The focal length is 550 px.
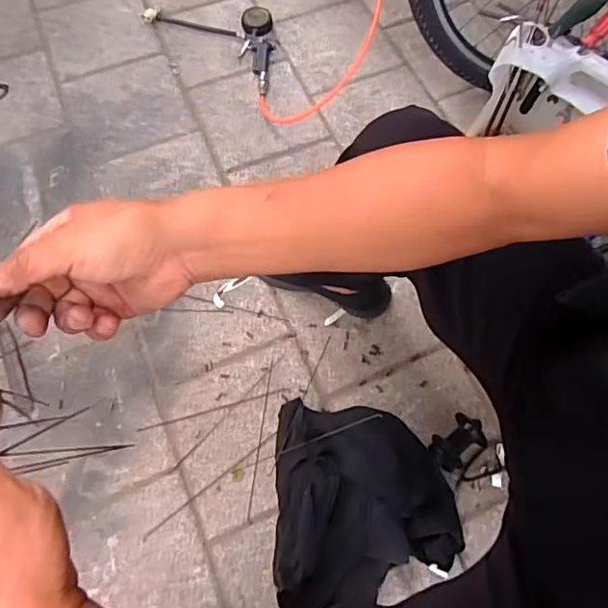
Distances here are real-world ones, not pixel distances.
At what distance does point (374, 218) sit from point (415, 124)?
23.5cm

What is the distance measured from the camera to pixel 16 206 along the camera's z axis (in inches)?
42.67

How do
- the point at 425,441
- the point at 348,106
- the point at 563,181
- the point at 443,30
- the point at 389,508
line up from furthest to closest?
the point at 348,106 > the point at 443,30 > the point at 425,441 > the point at 389,508 > the point at 563,181

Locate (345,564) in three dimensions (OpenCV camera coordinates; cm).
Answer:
(6.2, 35.4, 82.1)

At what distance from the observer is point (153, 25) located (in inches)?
48.78

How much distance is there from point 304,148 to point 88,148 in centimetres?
44.7

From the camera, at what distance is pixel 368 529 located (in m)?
0.820

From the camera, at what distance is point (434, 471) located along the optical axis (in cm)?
88.2

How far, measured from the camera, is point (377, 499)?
2.691ft

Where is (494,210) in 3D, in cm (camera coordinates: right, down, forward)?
(13.8, -7.0, 38.6)

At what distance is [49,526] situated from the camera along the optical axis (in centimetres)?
29.9

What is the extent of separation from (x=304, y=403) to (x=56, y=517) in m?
0.665

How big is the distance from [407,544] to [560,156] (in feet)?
2.108

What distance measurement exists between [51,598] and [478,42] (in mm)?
1278

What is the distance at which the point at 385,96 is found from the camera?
1.170 metres

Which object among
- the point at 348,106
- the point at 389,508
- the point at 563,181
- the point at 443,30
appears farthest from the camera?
the point at 348,106

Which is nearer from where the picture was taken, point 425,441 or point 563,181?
point 563,181

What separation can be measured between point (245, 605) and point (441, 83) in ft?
3.496

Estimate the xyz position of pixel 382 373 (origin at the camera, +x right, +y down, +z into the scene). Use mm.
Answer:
(140, 112, 976)

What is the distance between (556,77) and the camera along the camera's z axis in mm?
821

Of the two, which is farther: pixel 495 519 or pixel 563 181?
pixel 495 519

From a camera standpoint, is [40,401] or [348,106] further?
[348,106]

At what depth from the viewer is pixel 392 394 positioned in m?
0.959
